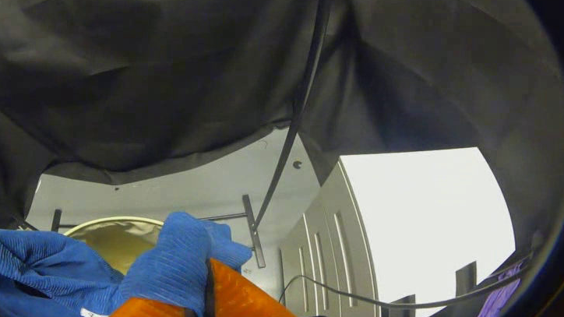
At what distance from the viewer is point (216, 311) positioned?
0.084m

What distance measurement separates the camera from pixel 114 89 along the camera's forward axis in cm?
64.7

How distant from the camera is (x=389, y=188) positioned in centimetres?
44.1

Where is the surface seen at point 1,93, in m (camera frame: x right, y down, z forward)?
(-0.953, -0.269, 0.417)

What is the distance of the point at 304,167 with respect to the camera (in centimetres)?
112.5

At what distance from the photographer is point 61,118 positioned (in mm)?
627

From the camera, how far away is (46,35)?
1.312 feet

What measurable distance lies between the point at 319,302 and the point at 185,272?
1.674 feet

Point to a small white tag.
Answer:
(93, 315)

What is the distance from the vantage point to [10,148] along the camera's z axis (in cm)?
56.5

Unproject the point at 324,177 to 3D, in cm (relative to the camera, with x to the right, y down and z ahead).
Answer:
(19.6, 9.8, 111.7)

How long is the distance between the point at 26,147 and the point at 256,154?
105.2 centimetres

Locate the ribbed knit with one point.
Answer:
(174,261)

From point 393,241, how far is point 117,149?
986 millimetres

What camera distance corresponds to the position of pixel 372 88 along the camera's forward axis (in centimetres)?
91.9

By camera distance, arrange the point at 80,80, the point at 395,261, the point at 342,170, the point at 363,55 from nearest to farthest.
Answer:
the point at 395,261 → the point at 342,170 → the point at 80,80 → the point at 363,55

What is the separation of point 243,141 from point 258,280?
0.643 metres

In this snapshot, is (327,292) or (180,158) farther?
(180,158)

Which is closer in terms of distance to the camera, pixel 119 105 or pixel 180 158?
pixel 119 105
